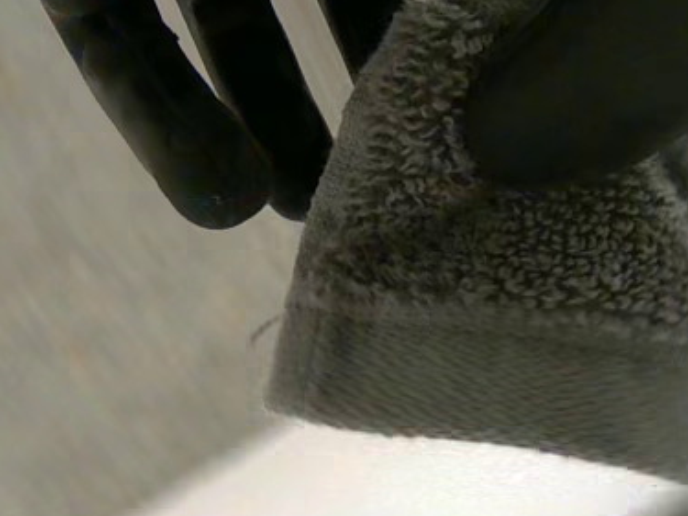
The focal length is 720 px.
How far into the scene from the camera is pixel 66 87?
64.6 centimetres

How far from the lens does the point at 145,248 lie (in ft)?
2.240

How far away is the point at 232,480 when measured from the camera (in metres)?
0.689

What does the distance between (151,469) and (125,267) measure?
0.195m

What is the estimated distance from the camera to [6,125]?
0.639 metres

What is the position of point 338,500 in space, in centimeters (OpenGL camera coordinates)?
(-0.3, -19.1, -57.9)

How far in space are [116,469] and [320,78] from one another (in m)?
0.417

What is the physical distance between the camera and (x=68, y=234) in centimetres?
66.4

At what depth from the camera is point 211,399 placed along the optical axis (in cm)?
71.9

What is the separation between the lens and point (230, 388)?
2.370ft

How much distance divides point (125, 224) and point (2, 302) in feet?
0.394

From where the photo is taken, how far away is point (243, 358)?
722 mm

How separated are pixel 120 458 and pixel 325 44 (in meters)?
0.436

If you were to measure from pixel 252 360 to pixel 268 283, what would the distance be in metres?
0.078

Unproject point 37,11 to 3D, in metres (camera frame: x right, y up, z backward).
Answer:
(-0.259, 0.210, -0.632)

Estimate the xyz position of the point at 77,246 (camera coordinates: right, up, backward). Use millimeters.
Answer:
(-234, 10, -668)

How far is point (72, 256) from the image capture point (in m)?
0.668

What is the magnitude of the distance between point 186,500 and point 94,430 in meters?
0.106
